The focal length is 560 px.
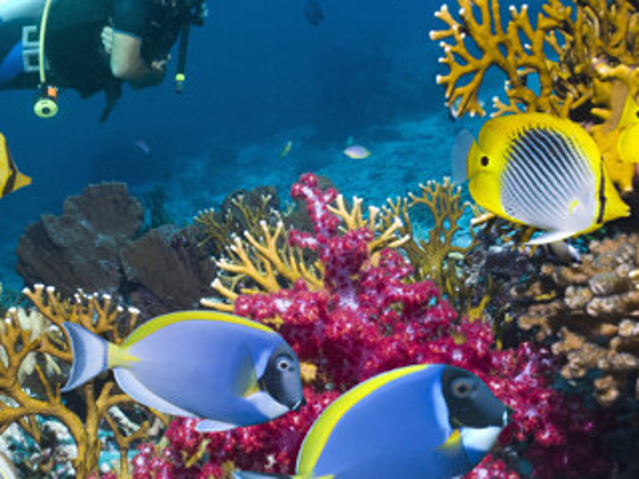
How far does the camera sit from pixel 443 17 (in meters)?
3.38

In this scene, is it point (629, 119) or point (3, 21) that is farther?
point (3, 21)

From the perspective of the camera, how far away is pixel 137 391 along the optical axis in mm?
1696

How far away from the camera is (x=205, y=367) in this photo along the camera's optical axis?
1.63 metres

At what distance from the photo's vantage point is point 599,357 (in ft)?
7.50

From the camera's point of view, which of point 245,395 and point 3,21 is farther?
point 3,21

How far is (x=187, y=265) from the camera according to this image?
5858 millimetres

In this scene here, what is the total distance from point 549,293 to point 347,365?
108 cm

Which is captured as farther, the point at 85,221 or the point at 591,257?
the point at 85,221

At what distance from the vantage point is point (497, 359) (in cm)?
273

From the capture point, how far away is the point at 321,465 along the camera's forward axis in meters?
1.42

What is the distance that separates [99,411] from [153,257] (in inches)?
91.9

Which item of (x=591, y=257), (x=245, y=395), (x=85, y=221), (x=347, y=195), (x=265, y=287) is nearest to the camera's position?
(x=245, y=395)

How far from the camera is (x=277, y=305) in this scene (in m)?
2.63

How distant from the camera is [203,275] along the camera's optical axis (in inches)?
234

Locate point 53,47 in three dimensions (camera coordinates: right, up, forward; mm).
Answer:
(-3078, 2201, 6625)

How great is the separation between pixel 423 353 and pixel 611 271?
0.88 metres

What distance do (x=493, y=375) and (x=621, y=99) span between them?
4.67 ft

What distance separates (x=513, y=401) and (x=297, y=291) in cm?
114

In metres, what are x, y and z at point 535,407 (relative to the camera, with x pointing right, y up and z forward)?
(1.01, -0.79, 2.58)

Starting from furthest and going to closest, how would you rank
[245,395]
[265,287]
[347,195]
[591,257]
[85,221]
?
1. [347,195]
2. [85,221]
3. [265,287]
4. [591,257]
5. [245,395]

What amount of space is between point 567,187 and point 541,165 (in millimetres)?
105

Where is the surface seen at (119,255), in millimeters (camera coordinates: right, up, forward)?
(-2260, -195, 6317)
